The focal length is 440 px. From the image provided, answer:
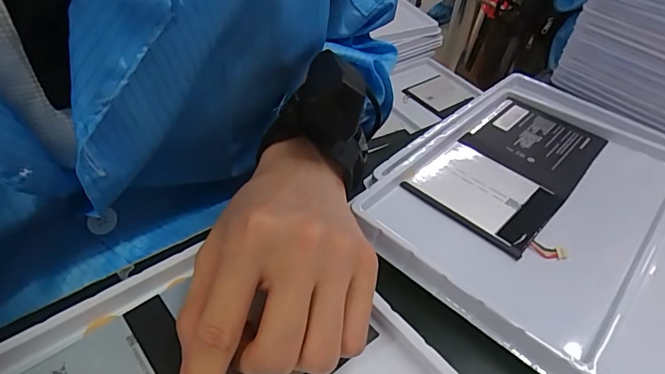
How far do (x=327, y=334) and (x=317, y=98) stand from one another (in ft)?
0.41

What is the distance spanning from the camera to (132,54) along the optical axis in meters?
0.19

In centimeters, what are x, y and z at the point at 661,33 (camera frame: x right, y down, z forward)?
(28.8, -13.5, 39.1)

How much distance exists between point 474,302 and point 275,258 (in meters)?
0.13

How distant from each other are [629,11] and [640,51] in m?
0.04

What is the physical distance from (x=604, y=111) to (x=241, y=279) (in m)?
0.40

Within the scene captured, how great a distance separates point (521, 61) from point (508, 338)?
137.0cm

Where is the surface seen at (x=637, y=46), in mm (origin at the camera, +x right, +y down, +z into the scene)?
(277, -128, 405)

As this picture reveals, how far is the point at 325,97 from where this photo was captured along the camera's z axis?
23.8 centimetres

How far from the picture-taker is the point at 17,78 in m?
0.21

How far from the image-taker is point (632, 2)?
1.293ft

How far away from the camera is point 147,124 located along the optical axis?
0.23 metres

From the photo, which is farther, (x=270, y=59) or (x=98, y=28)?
(x=270, y=59)

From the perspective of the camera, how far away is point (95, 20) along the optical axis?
0.18 m

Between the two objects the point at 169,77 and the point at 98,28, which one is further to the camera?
the point at 169,77

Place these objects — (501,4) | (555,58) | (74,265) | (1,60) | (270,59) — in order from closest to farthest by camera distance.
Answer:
(1,60), (270,59), (74,265), (555,58), (501,4)

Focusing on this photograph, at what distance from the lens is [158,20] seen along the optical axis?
19.6 centimetres

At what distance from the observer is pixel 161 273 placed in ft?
0.80

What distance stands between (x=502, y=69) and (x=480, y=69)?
6.9 cm

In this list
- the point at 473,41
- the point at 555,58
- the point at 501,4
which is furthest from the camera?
the point at 473,41

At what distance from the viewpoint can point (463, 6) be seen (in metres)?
1.43

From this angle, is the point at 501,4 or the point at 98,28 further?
the point at 501,4

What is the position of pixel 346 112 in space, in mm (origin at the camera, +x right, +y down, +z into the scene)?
(7, -39, 234)
